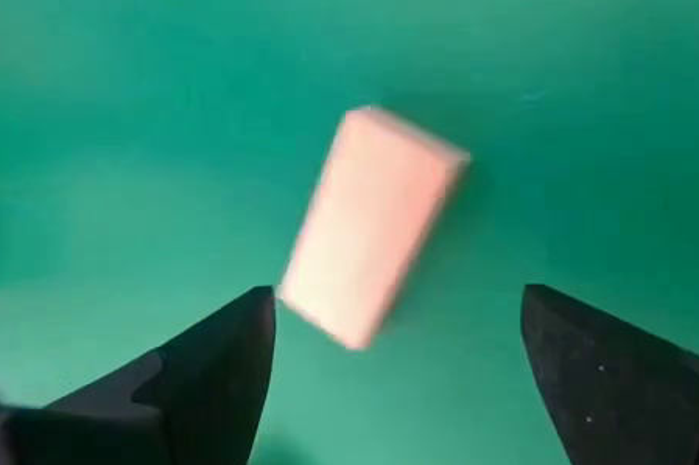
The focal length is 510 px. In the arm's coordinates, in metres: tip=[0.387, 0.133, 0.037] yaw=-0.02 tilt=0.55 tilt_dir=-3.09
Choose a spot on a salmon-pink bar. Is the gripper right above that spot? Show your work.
Salmon-pink bar: at (393, 167)
Spot straight below the gripper: (465, 234)
Error right in the image ≈ -0.017 m
Error up in the image ≈ 0.022 m
Image right, in the arm's axes = (cos(yaw), sin(yaw)) = (cos(-0.02), sin(-0.02)) = (1.000, -0.020)
Image up, in the arm's axes = (-sin(yaw), cos(yaw)) = (0.020, 1.000)
Move = error right × image right + error up × image up = -0.017 × (1.000, -0.020) + 0.022 × (0.020, 1.000) = (-0.017, 0.022) m
Target = tip + move = (0.387, 0.133) + (-0.017, 0.022) = (0.370, 0.155) m
Length of the move = √((-0.017)² + 0.022²) = 0.028 m
Lined up (within 0.02 m)? 0.028 ≥ 0.02, so no
